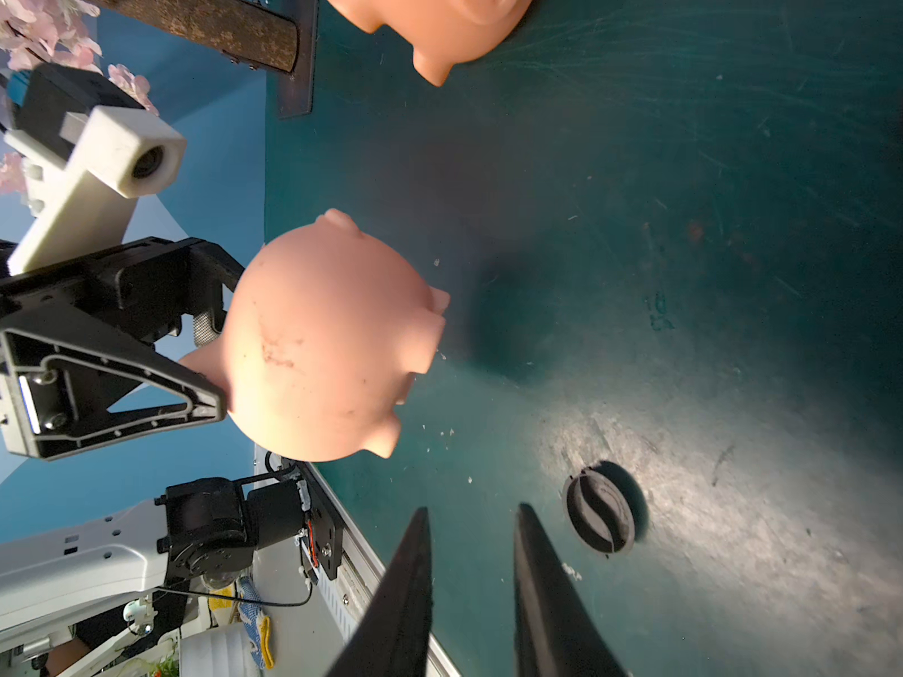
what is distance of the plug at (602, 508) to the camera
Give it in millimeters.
The camera is 176 millimeters from the plug at (602, 508).
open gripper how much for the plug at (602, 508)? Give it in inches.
roughly 1.5 inches
